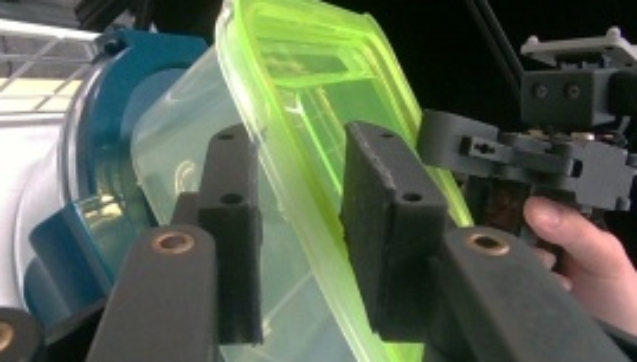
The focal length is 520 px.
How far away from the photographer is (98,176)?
131mm

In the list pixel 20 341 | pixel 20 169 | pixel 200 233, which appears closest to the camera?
pixel 20 341

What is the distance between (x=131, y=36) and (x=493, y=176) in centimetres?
17.2

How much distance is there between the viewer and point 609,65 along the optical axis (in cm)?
29.5

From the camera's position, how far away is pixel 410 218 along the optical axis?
0.08 metres

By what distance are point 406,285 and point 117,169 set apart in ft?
0.30

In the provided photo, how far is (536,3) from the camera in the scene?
1029 mm

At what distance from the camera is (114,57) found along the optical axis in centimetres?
15.7

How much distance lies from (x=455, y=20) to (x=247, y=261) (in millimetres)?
1106

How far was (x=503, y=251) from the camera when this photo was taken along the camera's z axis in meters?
0.07

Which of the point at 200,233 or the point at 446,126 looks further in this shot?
the point at 446,126

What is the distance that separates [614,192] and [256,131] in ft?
0.72

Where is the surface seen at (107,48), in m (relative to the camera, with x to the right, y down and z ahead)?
(-0.068, -0.043, 0.160)

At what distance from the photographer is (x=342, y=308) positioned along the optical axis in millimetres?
111

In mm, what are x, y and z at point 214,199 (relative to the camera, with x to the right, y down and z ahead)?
(-17, 3, 83)

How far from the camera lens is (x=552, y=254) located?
0.922ft

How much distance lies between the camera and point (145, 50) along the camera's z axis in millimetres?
169

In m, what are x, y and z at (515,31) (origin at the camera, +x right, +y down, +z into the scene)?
(0.384, -0.295, 1.055)

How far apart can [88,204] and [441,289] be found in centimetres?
9.0

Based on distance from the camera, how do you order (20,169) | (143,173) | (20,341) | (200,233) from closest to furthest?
(20,341) < (200,233) < (143,173) < (20,169)

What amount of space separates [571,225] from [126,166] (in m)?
0.21

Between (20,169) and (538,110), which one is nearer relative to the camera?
(538,110)

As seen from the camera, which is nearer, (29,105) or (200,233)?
(200,233)
